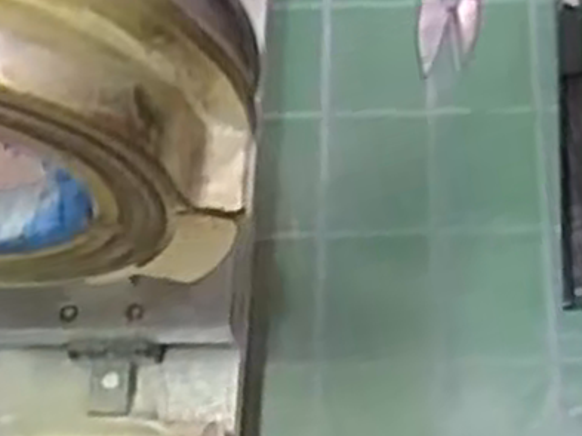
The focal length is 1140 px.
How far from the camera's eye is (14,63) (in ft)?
0.687

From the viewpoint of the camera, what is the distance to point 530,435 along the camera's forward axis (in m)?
0.349

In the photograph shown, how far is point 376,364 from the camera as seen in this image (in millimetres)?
367

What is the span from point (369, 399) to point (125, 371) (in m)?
0.076

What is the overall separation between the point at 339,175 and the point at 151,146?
17.7cm

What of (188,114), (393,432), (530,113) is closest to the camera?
(188,114)

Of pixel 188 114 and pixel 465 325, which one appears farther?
pixel 465 325

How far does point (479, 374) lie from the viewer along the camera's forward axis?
0.360 m

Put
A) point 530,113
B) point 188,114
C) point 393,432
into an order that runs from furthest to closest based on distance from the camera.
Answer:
point 530,113 > point 393,432 > point 188,114

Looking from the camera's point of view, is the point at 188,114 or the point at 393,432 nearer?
the point at 188,114

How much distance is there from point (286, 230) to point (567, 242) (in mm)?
96

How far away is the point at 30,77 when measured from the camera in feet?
0.690

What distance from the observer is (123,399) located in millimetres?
352

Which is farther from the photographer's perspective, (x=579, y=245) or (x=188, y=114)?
(x=579, y=245)

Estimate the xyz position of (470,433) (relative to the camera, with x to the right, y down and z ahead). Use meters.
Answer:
(0.056, 0.068, 0.352)

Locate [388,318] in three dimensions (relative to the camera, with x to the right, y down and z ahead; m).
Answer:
(0.032, 0.033, 0.373)

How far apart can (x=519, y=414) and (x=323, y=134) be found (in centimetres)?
12.3

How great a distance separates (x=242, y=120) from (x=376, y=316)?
13.7cm

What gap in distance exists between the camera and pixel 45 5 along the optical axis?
8.54 inches

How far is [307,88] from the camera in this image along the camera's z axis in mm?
417

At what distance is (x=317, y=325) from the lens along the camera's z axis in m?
0.375

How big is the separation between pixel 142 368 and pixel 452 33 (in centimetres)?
16.6

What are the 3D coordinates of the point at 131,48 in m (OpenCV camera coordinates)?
(-0.030, -0.032, 0.226)
